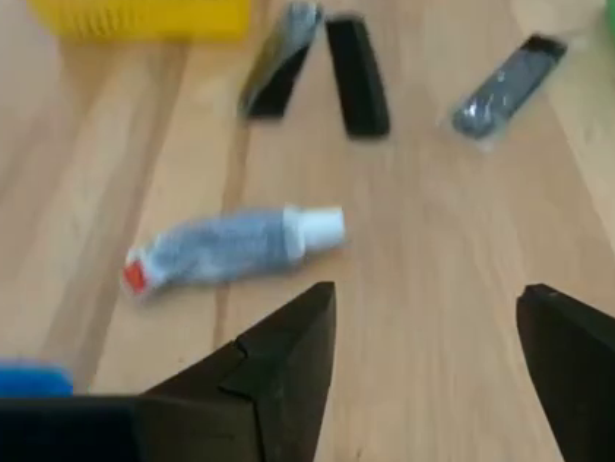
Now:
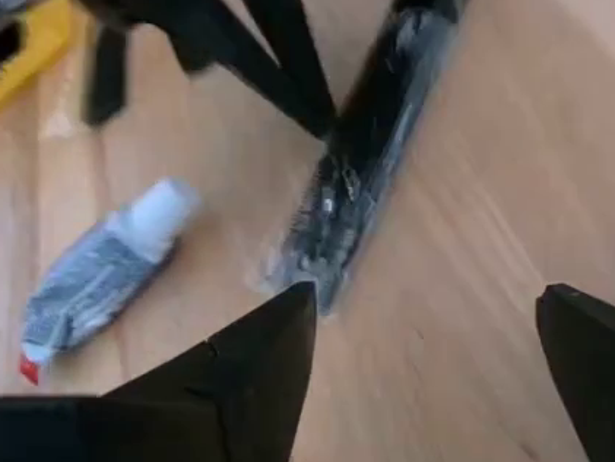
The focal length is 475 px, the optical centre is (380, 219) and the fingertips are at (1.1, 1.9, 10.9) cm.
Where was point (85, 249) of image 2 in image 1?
[252, 221]
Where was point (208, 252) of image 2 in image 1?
[329, 270]
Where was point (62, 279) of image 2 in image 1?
[218, 231]
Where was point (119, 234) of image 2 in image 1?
[290, 228]
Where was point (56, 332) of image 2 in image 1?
[177, 268]
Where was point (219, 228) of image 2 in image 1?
[346, 259]
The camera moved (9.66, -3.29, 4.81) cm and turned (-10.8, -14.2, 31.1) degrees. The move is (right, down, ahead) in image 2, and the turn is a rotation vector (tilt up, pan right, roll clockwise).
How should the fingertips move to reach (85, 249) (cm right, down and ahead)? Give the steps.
Match in image 1: (252, 221)
Lens distortion: small
Corrected for the turn = (252, 221) rotated by (10.8, 14.2, -31.1) degrees = (362, 170)
Parallax in x = 362 - 85 = 277 px
Pixels from centre = 362 - 380 = -18 px
Depth = (focal length * move right - pixels from centre * move ahead) / parallax = (475 * 9.66 - (-18) * 4.81) / 277 = (4588.5 - (-86.58)) / 277 = 4675.08 / 277 = 16.9 cm
Right of the camera = (x - centre x) * depth / focal length = (85 - 380) * 16.9 / 475 = -10.5 cm
Down from the camera = (y - centre y) * depth / focal length = (249 - 219) * 16.9 / 475 = 1.1 cm
Offset = (right, down, depth) - fingertips = (-10.5, 1.1, 16.9) - (1.1, 1.9, 10.9) = (-11.6, -0.8, 6.0) cm
Between the fingers? no
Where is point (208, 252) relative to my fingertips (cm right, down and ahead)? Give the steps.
Match in image 1: (329, 270)
Lens distortion: small
Corrected for the turn = (329, 270) rotated by (10.8, 14.2, -31.1) degrees = (452, 172)
Parallax in x = 452 - 208 = 244 px
Pixels from centre = 452 - 380 = 72 px
Depth = (focal length * move right - pixels from centre * move ahead) / parallax = (475 * 9.66 - 72 * 4.81) / 244 = (4588.5 - 346.32) / 244 = 4242.18 / 244 = 17.4 cm
Right of the camera = (x - centre x) * depth / focal length = (208 - 380) * 17.4 / 475 = -6.3 cm
Down from the camera = (y - centre y) * depth / focal length = (252 - 219) * 17.4 / 475 = 1.2 cm
Offset = (right, down, depth) - fingertips = (-6.3, 1.2, 17.4) - (1.1, 1.9, 10.9) = (-7.4, -0.7, 6.5) cm
Between the fingers? no
